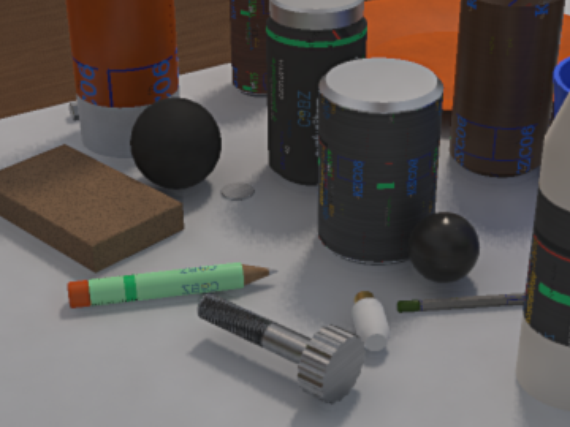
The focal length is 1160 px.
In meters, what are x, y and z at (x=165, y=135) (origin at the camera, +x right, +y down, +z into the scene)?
(-0.079, -0.052, 0.767)

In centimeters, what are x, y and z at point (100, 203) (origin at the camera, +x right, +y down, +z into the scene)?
(-11.9, -0.7, 74.8)

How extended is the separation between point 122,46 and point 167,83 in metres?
0.047

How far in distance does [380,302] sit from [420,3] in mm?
468

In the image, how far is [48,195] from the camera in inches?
29.84

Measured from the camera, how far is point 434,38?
1.035 m

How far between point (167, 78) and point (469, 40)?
21.6cm

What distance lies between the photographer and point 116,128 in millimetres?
837

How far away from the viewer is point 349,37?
75.6 centimetres

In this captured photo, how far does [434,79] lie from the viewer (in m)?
0.691

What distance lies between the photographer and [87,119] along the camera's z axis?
84.6 cm

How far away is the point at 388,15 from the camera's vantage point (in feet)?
3.478

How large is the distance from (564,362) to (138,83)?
38.0 cm

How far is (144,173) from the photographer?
2.577ft
